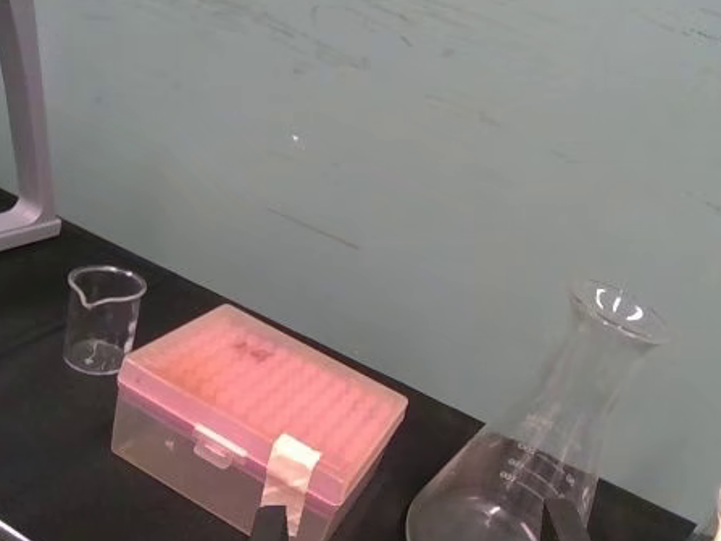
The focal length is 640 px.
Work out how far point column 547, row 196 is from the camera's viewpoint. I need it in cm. 61.7 centimetres
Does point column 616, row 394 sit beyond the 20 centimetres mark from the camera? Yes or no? Yes
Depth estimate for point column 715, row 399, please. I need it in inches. 24.0 inches
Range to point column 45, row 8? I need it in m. 0.757 metres
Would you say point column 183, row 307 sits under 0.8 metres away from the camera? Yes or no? Yes
